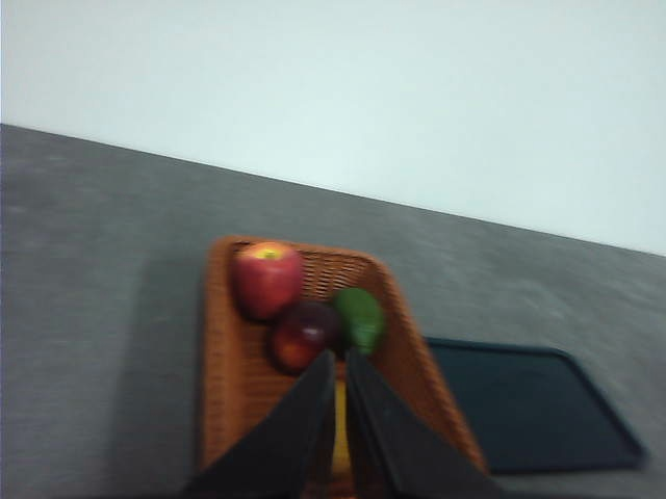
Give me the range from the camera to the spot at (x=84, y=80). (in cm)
About 64.0 centimetres

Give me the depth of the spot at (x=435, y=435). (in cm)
About 8.0 centimetres

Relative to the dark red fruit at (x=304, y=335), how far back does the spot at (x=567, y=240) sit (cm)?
About 57.0 centimetres

